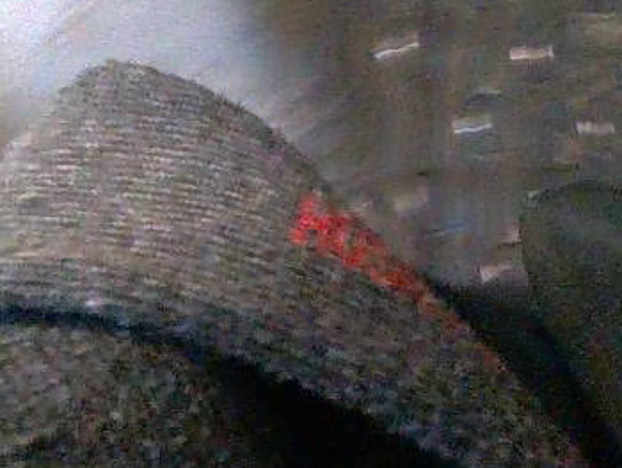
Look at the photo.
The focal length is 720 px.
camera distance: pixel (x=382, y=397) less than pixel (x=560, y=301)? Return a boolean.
True
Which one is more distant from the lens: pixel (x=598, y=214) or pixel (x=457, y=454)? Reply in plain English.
Pixel (x=598, y=214).
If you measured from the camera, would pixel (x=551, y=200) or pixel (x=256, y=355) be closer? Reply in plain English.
Pixel (x=256, y=355) is closest.
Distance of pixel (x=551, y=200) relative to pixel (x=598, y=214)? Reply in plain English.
Roughly 12 mm in a straight line.
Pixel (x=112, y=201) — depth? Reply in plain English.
Around 63 mm.
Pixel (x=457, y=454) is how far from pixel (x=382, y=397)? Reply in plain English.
They're about 10 mm apart.
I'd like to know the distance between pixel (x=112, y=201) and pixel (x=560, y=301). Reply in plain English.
Roughly 51 mm.
